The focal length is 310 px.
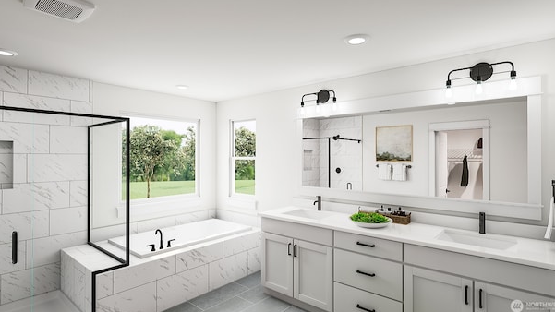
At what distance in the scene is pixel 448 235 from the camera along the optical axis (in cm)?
262

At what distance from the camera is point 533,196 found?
2.35 m

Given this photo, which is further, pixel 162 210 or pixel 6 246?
pixel 162 210

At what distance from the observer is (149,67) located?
10.3 feet

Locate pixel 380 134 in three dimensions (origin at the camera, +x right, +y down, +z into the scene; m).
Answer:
(1.05, -0.22, 3.11)

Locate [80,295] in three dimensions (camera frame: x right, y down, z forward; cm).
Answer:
(-180, 128, 282)

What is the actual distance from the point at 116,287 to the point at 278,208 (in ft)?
6.64

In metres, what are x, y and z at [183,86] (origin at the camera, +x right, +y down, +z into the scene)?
(-1.20, -0.89, 3.91)

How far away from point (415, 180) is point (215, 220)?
9.92 ft

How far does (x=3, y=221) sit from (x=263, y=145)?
2.84 meters

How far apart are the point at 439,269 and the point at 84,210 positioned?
3.35 metres

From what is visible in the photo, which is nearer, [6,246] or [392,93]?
[6,246]

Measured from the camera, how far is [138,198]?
4173mm

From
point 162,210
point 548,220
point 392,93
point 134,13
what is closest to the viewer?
point 134,13

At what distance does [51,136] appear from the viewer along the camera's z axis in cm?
267

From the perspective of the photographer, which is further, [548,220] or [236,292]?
[236,292]

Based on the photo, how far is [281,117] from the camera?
4.10 m

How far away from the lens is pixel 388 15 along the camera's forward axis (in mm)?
1976

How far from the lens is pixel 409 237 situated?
2.40m

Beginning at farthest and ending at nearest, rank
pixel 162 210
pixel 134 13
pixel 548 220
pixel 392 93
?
1. pixel 162 210
2. pixel 392 93
3. pixel 548 220
4. pixel 134 13

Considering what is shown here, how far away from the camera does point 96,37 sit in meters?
2.34

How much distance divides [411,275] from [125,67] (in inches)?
128

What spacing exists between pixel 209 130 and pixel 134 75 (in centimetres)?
168
